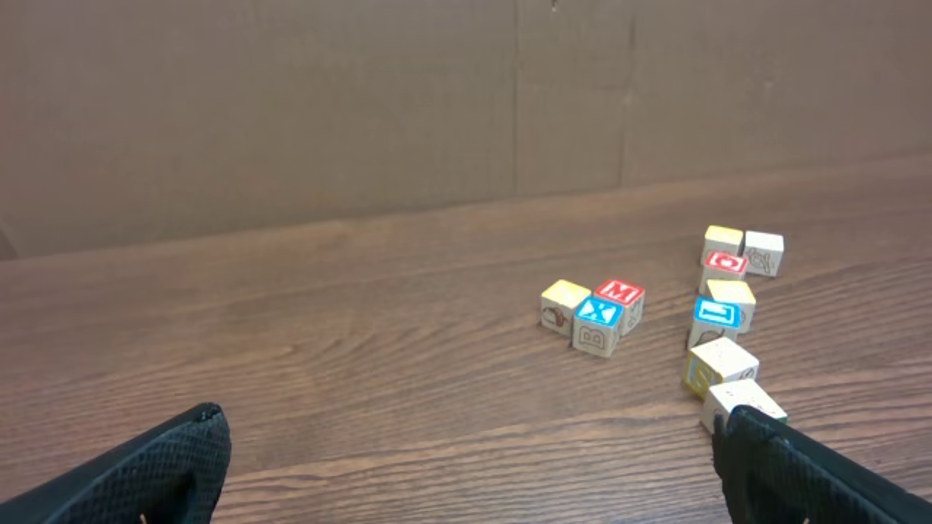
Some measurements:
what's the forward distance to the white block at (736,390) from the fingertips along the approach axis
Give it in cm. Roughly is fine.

Approximately 15 centimeters.

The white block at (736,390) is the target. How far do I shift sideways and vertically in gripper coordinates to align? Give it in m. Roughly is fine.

You'd move 0.16 meters right and 0.12 meters down.

